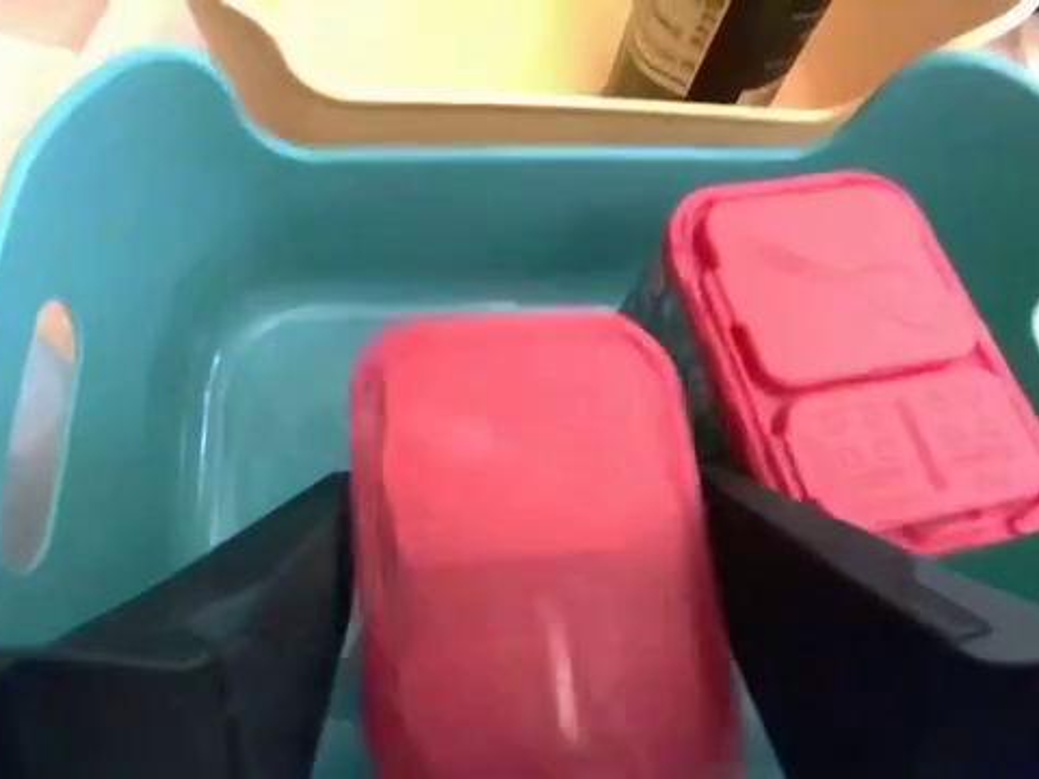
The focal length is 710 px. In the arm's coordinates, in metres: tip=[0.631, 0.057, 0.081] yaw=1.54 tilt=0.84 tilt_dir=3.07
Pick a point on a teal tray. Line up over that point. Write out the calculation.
Teal tray: pixel (107, 195)
Where the gripper would land: (519, 505)
Error right in the picture: about -0.077 m
Error up in the picture: about 0.060 m
Picture right, in the arm's axes = (cos(yaw), sin(yaw)) = (cos(1.54), sin(1.54)) = (0.031, 1.000)
Picture up, in the arm's axes = (-sin(yaw), cos(yaw)) = (-1.000, 0.031)
Move = error right * picture right + error up * picture up = -0.077 * (0.031, 1.000) + 0.060 * (-1.000, 0.031) = (-0.062, -0.075) m
Goal = tip + move = (0.631, 0.057) + (-0.062, -0.075) = (0.569, -0.018) m
Length of the move = sqrt((-0.062)^2 + (-0.075)^2) = 0.097 m
Lined up before the move (within 0.02 m)? 0.097 >= 0.02, so no
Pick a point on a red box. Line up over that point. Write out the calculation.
Red box: pixel (531, 520)
Where the gripper would land: (519, 505)
Error right in the picture: about -0.002 m
Error up in the picture: about -0.008 m
Picture right, in the arm's axes = (cos(yaw), sin(yaw)) = (cos(1.54), sin(1.54)) = (0.031, 1.000)
Picture up, in the arm's axes = (-sin(yaw), cos(yaw)) = (-1.000, 0.031)
Move = error right * picture right + error up * picture up = -0.002 * (0.031, 1.000) + (-0.008) * (-1.000, 0.031) = (0.008, -0.002) m
Goal = tip + move = (0.631, 0.057) + (0.008, -0.002) = (0.639, 0.055) m
Length of the move = sqrt(0.008^2 + (-0.002)^2) = 0.008 m
Lined up before the move (within 0.02 m)? 0.008 < 0.02, so yes
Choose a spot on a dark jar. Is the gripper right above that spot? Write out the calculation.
Dark jar: pixel (711, 53)
Where the gripper would land: (519, 505)
Error right in the picture: about 0.055 m
Error up in the picture: about 0.125 m
Picture right, in the arm's axes = (cos(yaw), sin(yaw)) = (cos(1.54), sin(1.54)) = (0.031, 1.000)
Picture up, in the arm's axes = (-sin(yaw), cos(yaw)) = (-1.000, 0.031)
Move = error right * picture right + error up * picture up = 0.055 * (0.031, 1.000) + 0.125 * (-1.000, 0.031) = (-0.123, 0.059) m
Goal = tip + move = (0.631, 0.057) + (-0.123, 0.059) = (0.508, 0.116) m
Length of the move = sqrt((-0.123)^2 + 0.059^2) = 0.136 m
Lined up (within 0.02 m)? 0.136 >= 0.02, so no
